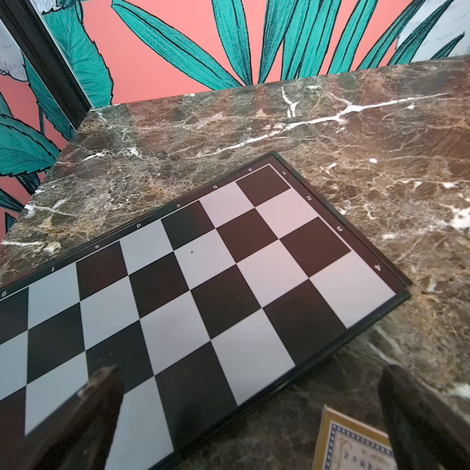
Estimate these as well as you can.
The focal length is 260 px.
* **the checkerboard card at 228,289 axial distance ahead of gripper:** 6 centimetres
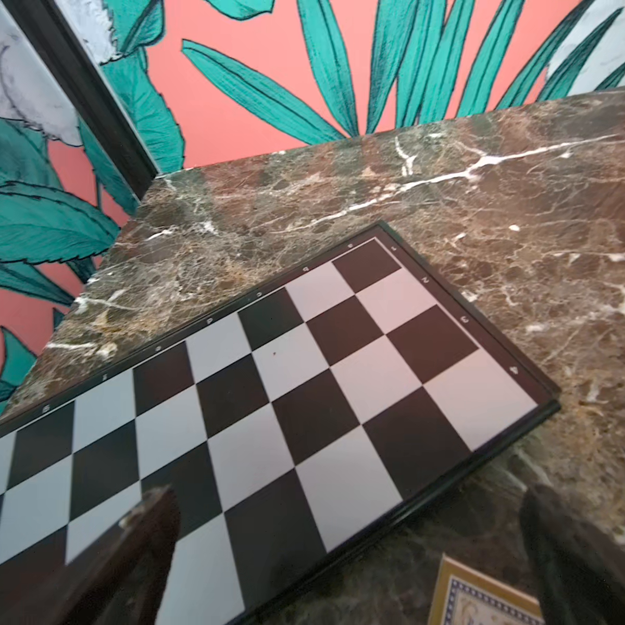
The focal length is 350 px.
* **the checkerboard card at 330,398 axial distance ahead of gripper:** 6 centimetres
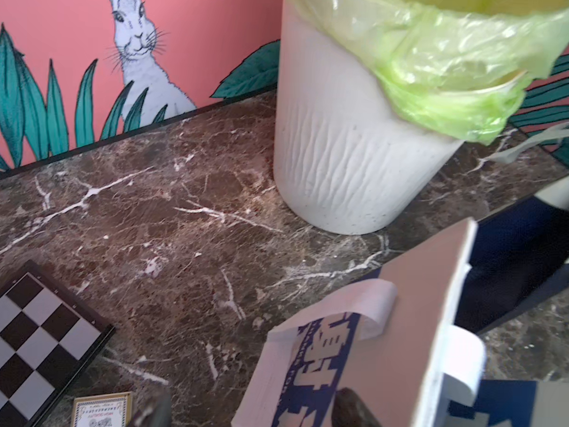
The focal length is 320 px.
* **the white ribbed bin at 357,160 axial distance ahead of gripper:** 27 centimetres
